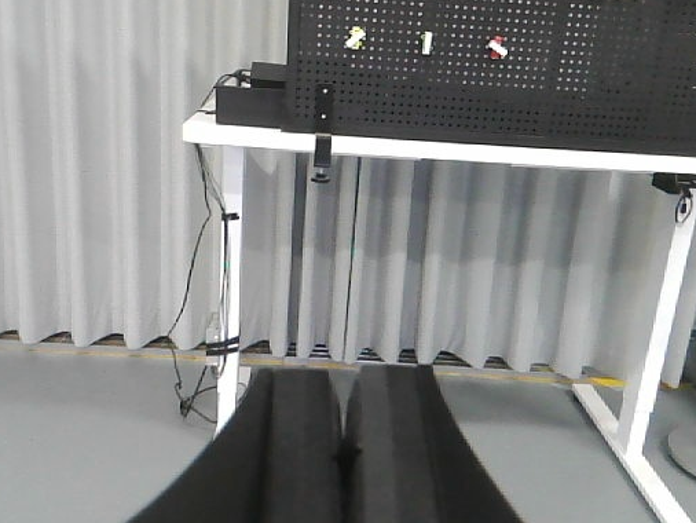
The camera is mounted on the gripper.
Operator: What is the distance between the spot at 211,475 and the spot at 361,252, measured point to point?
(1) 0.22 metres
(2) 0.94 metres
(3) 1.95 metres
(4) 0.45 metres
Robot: 3
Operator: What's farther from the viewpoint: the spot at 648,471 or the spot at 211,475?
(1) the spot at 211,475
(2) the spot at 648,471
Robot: 2
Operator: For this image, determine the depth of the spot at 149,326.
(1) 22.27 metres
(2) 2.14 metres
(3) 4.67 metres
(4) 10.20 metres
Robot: 2
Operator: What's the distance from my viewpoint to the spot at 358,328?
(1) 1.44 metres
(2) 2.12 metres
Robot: 2
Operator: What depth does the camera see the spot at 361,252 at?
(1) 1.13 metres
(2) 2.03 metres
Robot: 2
